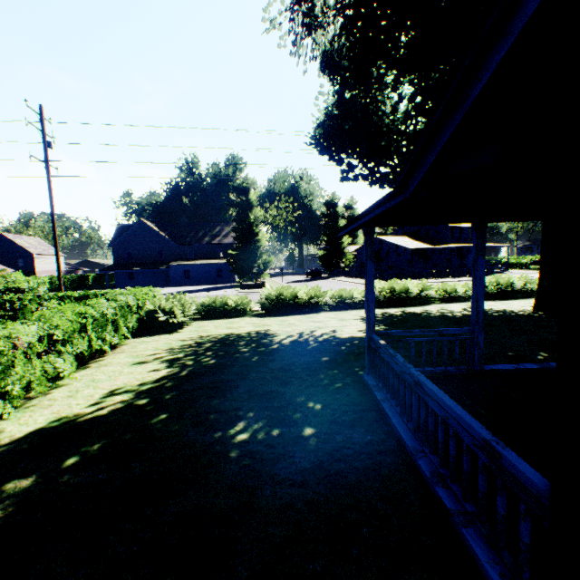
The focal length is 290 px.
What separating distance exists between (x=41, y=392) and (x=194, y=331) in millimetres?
6335

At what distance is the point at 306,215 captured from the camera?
262 ft

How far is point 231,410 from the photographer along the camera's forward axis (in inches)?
227

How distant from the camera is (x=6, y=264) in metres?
59.4

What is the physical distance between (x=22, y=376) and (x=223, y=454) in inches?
181

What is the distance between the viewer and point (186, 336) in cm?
1211

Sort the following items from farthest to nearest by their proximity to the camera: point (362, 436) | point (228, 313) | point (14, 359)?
1. point (228, 313)
2. point (14, 359)
3. point (362, 436)

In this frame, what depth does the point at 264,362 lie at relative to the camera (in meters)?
8.48

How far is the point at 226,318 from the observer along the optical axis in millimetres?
15914

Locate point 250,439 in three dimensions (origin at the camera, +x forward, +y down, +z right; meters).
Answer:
(4.78, 2.47, -0.65)

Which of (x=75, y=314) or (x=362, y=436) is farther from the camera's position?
(x=75, y=314)

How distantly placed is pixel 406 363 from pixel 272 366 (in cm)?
435

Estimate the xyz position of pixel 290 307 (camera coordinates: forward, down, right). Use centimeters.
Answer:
(1706, 104, 3)

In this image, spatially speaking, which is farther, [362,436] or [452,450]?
[362,436]

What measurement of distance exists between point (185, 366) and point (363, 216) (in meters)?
6.68

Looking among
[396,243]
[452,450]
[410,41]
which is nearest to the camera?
[452,450]

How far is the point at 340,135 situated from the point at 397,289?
9216mm

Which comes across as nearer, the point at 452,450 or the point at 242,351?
the point at 452,450

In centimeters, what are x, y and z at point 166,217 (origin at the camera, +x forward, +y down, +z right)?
(6144, -1546, -2621)

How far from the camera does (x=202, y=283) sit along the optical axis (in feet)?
154

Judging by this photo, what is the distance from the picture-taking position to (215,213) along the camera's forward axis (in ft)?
203

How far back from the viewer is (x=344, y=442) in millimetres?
4605

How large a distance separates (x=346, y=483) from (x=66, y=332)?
8194 millimetres
